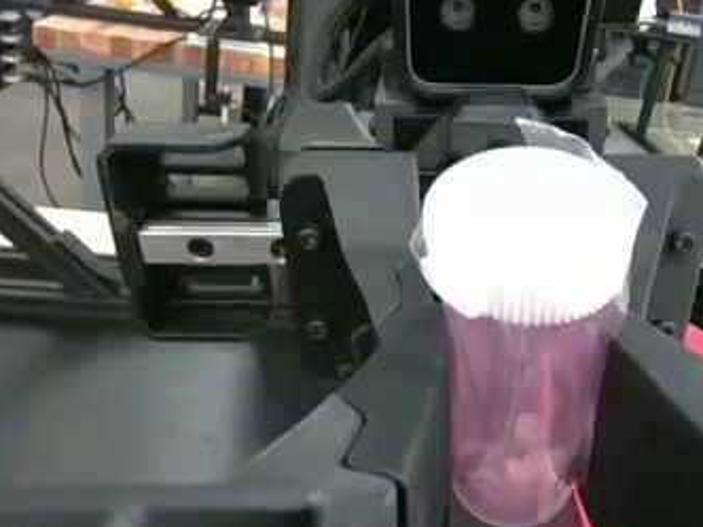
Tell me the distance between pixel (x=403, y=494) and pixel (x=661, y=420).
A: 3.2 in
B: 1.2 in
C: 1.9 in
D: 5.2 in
B
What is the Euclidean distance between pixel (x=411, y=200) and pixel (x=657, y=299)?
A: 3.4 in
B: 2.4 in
B
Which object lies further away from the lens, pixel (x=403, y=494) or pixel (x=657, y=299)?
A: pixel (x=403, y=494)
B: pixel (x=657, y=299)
B
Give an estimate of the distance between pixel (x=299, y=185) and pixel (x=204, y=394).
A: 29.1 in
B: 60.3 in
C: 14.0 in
C
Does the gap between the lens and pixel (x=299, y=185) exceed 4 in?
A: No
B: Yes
B
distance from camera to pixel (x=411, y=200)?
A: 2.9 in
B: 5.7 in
B
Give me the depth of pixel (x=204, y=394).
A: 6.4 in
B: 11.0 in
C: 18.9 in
C
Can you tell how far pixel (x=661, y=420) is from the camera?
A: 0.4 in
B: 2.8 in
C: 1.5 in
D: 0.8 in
B
